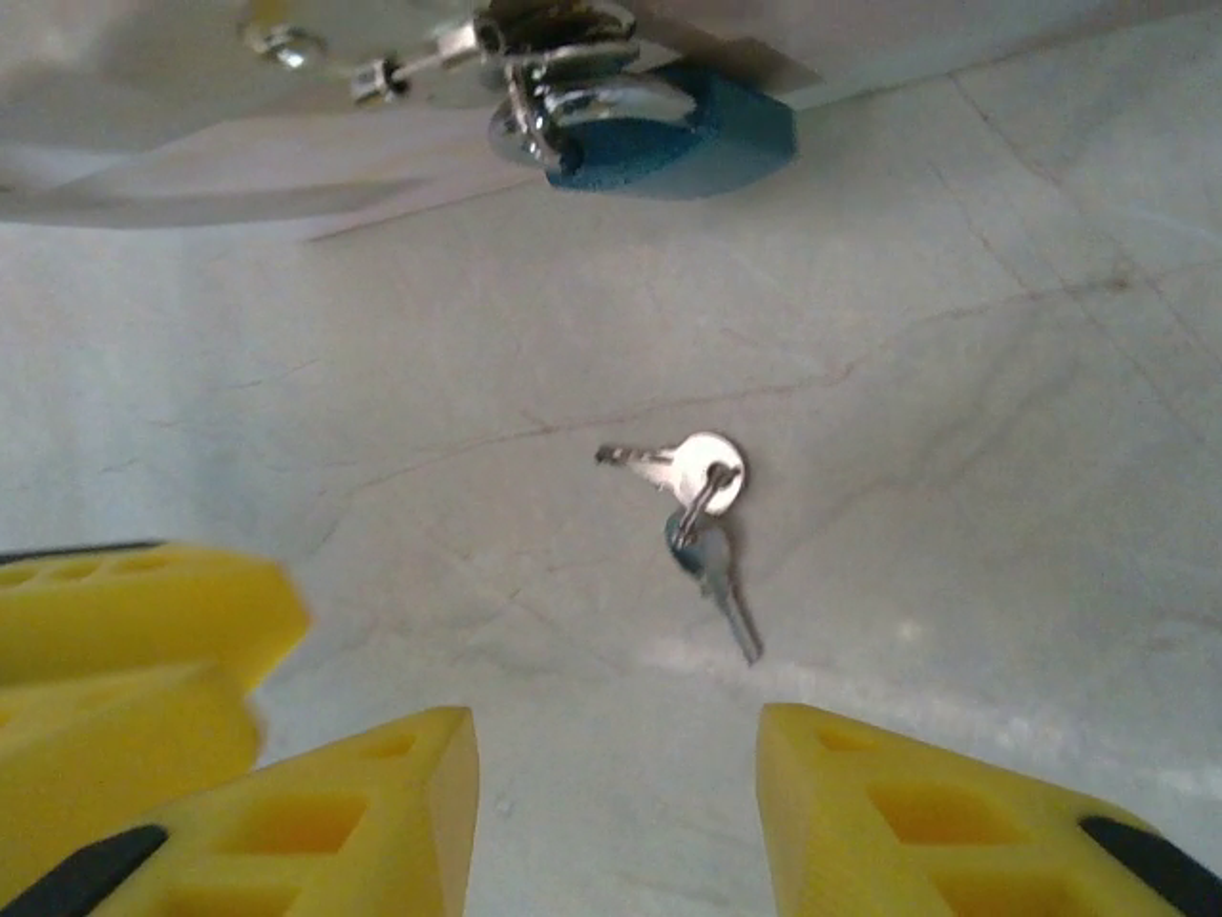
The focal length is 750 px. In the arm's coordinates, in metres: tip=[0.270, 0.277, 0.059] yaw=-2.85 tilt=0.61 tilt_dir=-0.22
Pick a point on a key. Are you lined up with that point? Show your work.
Key: pixel (707, 558)
Going straight down, the gripper lands at: (755, 616)
Error right in the image ≈ -0.009 m
Error up in the image ≈ 0.010 m
Image right, in the arm's axes = (cos(yaw), sin(yaw)) = (cos(-2.85), sin(-2.85)) = (-0.958, -0.287)
Image up, in the arm's axes = (-sin(yaw), cos(yaw)) = (0.287, -0.958)
Move = error right × image right + error up × image up = -0.009 × (-0.958, -0.287) + 0.010 × (0.287, -0.958) = (0.011, -0.007) m
Goal = tip + move = (0.270, 0.277) + (0.011, -0.007) = (0.281, 0.270) m
Distance to move = √(0.011² + (-0.007)²) = 0.013 m
Lined up (within 0.02 m)? 0.013 < 0.02, so yes
